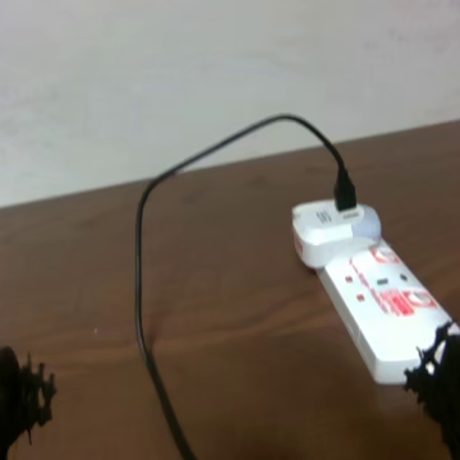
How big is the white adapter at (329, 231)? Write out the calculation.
Physical size ≈ 7.1 cm
Edges: (294, 239), (379, 222)
Size in pixels = √((379 − 294)² + (239 − 222)²) = 87 px
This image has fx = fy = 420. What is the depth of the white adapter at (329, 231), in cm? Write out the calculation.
Depth = focal length × physical size ÷ size in pixels = 420 × 7.1 ÷ 87 = 34.3 cm
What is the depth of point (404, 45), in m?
0.55
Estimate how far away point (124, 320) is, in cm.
35.8
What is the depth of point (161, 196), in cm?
55.5
